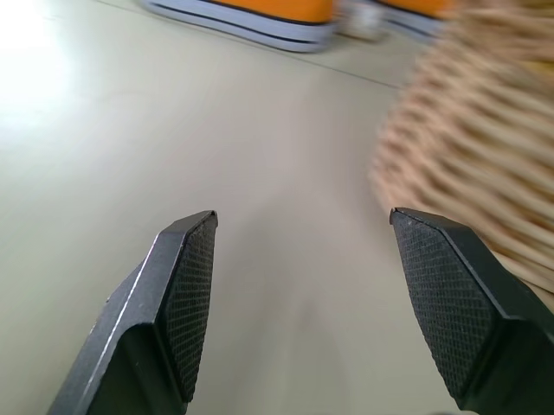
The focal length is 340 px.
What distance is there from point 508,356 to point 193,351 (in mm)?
60

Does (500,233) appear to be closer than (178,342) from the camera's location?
No

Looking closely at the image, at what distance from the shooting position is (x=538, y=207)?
130 millimetres

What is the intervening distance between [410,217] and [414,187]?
8.3 cm

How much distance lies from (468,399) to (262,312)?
0.08 m

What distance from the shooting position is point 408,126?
0.572ft

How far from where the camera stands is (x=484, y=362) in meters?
0.06

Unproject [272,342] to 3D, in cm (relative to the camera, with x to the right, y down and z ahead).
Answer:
(0.0, 5.3, 13.2)

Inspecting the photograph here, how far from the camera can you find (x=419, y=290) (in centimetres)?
8.6

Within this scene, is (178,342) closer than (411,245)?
Yes

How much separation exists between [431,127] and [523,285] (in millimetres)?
114

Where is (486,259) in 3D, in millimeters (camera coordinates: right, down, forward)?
(42, 11, 67)

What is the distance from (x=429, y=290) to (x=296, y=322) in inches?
2.83

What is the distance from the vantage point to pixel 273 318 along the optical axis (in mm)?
139

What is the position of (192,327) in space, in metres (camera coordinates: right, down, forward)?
(-0.017, 0.026, 0.073)

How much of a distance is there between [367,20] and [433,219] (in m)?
0.33

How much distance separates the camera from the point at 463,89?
142 mm

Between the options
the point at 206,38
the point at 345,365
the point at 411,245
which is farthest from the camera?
the point at 206,38

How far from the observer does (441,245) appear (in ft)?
0.24

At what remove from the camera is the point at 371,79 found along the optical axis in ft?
0.98

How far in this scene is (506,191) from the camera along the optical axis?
0.447ft

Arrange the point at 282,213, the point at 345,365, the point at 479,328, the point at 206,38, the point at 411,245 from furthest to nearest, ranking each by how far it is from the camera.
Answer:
the point at 206,38 > the point at 282,213 > the point at 345,365 > the point at 411,245 > the point at 479,328

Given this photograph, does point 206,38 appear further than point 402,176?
Yes
